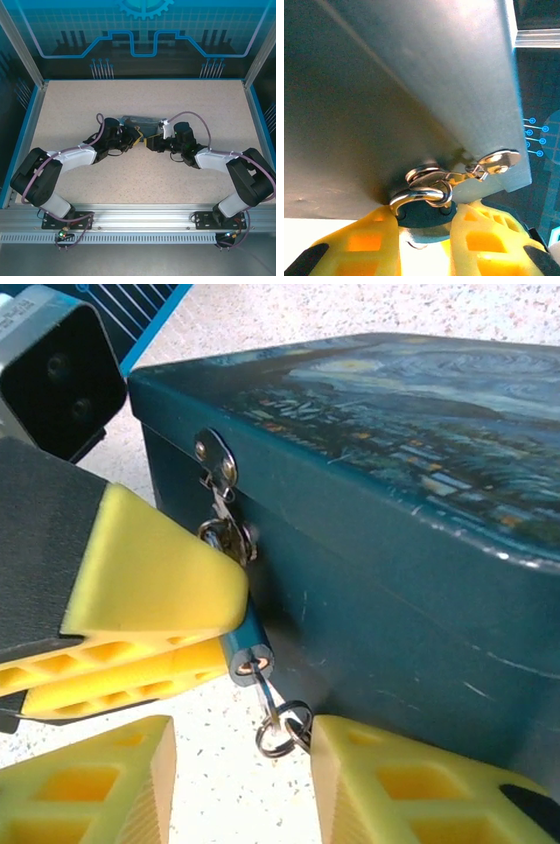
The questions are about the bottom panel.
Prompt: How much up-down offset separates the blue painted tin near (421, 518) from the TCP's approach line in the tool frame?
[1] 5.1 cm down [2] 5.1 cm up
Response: 2

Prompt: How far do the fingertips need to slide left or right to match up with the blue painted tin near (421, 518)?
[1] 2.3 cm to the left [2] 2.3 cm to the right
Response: 2

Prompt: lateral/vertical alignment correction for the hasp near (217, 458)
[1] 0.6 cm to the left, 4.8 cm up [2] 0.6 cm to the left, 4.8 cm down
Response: 1

